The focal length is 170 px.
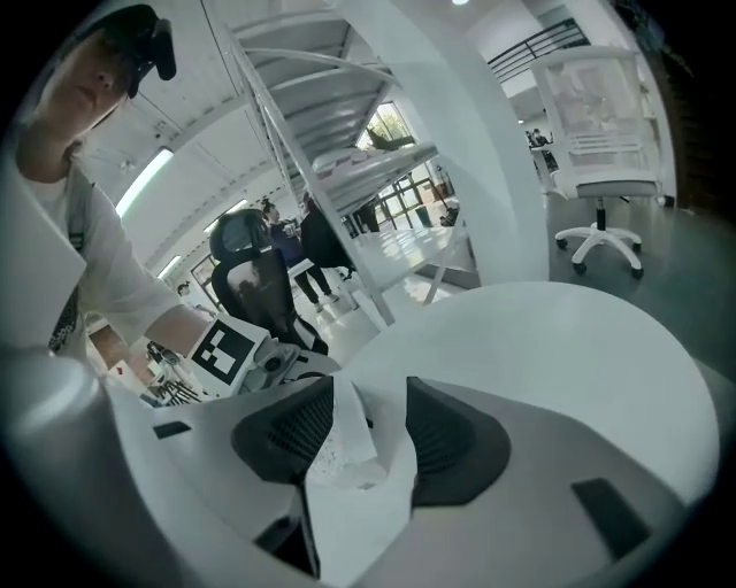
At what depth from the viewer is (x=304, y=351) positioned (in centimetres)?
19.2

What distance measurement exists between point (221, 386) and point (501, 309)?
0.37m

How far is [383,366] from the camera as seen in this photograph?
0.892 feet

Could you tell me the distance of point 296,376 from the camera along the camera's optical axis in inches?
6.86

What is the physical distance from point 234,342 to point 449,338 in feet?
0.92

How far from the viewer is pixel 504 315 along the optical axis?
22.5cm

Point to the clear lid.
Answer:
(346, 457)

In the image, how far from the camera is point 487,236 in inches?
21.33

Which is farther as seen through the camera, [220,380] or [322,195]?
[322,195]

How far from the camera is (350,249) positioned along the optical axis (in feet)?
1.67

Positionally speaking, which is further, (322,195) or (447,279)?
(447,279)

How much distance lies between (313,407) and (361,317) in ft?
5.62

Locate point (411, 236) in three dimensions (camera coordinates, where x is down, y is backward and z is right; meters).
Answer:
(-0.353, -1.027, 0.256)

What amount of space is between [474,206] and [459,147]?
20.0 centimetres

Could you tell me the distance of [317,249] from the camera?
0.53 metres

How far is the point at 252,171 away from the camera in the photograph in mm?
2588

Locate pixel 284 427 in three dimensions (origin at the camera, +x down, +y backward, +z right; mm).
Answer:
(53, -54, -33)

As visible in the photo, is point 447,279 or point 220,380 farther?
point 447,279
